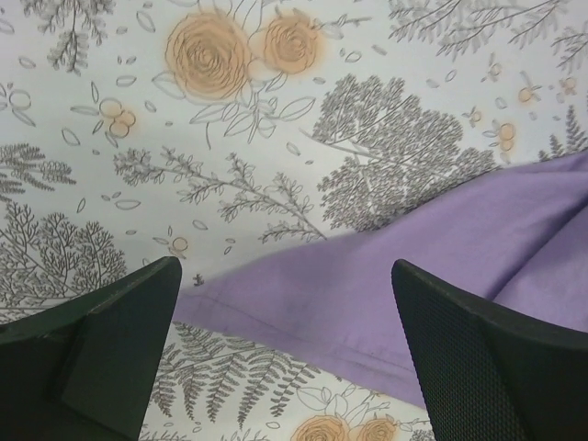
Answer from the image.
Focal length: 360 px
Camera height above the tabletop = 186 millimetres
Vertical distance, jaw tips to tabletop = 48 millimetres
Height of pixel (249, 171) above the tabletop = 0 millimetres
